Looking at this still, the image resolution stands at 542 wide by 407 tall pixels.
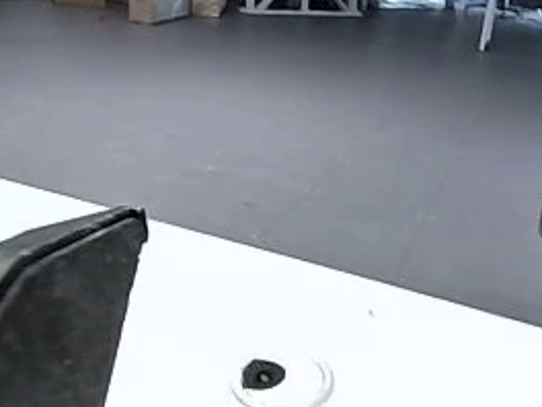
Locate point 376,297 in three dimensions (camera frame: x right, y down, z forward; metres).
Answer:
(0.077, 0.067, 0.446)

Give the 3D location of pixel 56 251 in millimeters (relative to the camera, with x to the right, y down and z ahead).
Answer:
(-26, 6, 79)

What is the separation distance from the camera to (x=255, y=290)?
1.463 ft

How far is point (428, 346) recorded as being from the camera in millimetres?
395

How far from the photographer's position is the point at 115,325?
9.3cm

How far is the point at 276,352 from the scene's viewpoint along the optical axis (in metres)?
0.38

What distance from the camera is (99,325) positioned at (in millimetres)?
87

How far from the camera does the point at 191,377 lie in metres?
0.36

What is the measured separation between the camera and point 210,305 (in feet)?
1.40

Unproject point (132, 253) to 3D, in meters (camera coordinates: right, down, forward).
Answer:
(-0.021, 0.008, 0.098)

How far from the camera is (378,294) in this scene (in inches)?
17.57

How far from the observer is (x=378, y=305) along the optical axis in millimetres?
435
